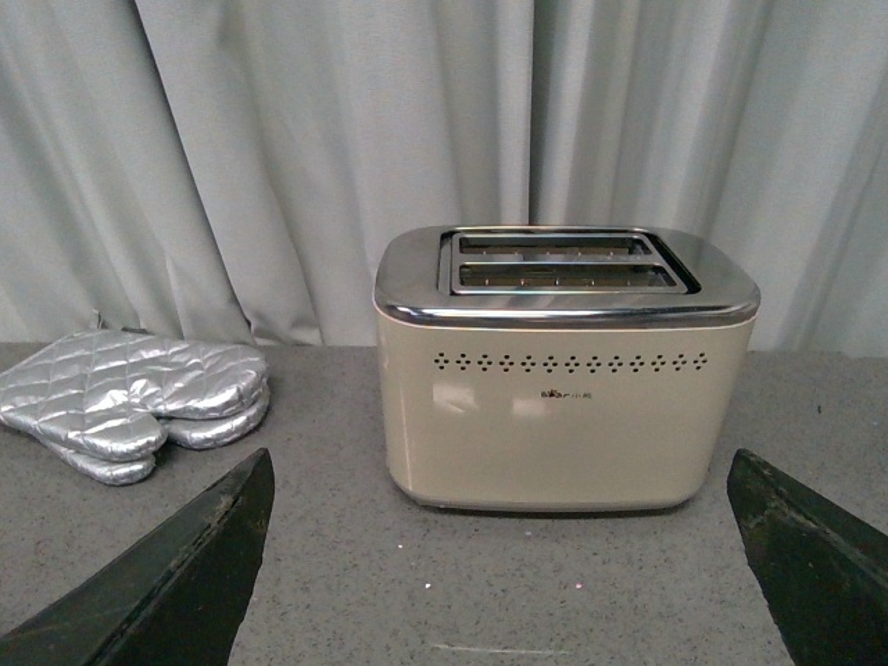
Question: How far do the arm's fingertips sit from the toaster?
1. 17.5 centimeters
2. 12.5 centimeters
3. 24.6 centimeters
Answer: 3

